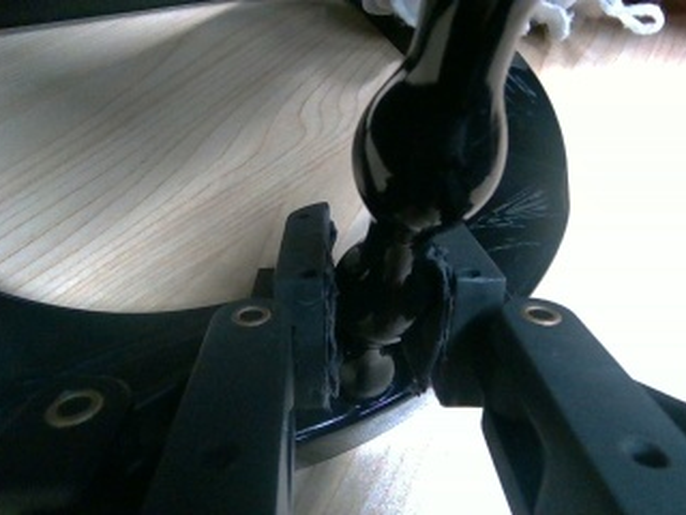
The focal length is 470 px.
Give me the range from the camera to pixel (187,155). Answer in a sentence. Measured from the camera, pixel (187,155) is 6.1 in away.
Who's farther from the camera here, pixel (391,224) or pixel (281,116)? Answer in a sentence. Measured from the camera, the farther of pixel (391,224) and pixel (281,116) is pixel (281,116).
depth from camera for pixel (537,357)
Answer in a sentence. The range from the camera to pixel (537,357) is 2.6 in.
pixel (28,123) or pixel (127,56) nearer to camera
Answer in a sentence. Looking at pixel (28,123) and pixel (127,56), what sits nearer the lens is pixel (28,123).
